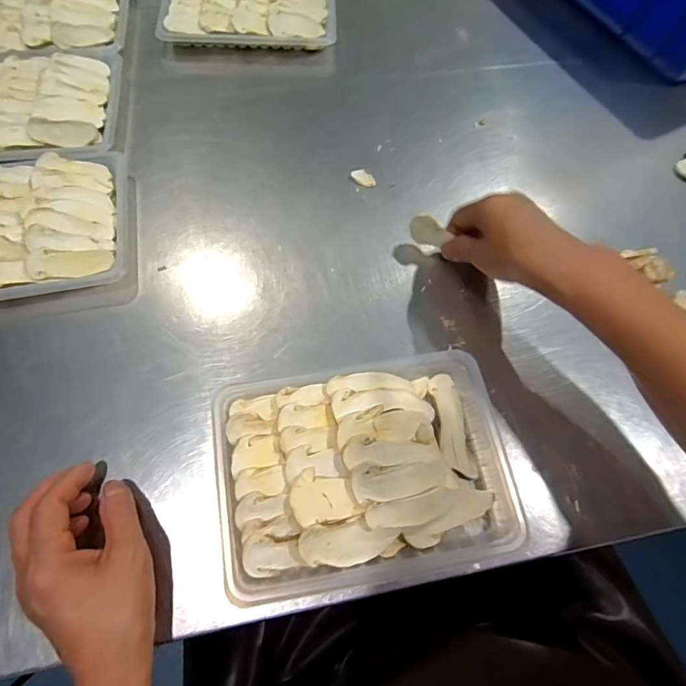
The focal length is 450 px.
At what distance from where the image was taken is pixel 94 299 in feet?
1.25

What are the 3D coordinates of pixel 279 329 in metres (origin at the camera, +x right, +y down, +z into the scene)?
(-0.057, -0.013, 0.388)

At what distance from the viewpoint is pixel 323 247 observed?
0.42 m

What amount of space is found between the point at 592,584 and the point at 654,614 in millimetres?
61

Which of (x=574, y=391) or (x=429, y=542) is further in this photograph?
(x=574, y=391)

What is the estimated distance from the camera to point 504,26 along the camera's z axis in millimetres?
553

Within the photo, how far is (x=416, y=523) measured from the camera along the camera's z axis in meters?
0.32

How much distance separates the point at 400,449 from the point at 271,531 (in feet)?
0.35

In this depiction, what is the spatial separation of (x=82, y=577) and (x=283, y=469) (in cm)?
13.4

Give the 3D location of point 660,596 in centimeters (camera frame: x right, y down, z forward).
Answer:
(26.4, 20.9, 41.5)

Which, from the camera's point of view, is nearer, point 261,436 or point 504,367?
point 261,436

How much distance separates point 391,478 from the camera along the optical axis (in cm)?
32.8

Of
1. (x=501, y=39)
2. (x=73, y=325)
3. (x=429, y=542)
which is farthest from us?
(x=501, y=39)

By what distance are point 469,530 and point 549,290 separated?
180 mm

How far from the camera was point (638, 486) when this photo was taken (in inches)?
14.80

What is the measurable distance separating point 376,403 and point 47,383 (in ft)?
0.88

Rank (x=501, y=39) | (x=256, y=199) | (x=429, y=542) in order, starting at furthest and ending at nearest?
(x=501, y=39), (x=256, y=199), (x=429, y=542)

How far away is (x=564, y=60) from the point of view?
0.59m

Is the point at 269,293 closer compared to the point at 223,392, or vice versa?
the point at 223,392

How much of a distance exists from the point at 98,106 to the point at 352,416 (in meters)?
0.41

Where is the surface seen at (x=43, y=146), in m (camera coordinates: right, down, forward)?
(-0.299, -0.196, 0.413)

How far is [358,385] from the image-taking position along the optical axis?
35.0cm

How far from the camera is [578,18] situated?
0.59 meters
